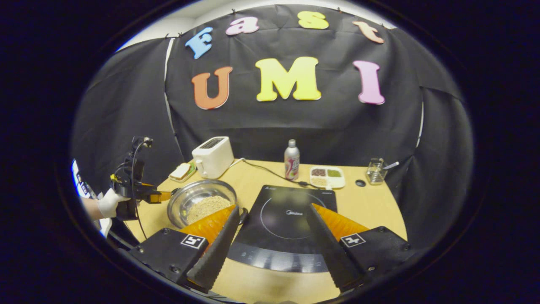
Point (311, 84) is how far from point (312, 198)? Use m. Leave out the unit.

0.628

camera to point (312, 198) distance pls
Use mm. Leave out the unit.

431

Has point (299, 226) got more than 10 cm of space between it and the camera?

yes

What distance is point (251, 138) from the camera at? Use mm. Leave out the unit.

826

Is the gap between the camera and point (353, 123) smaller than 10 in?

no

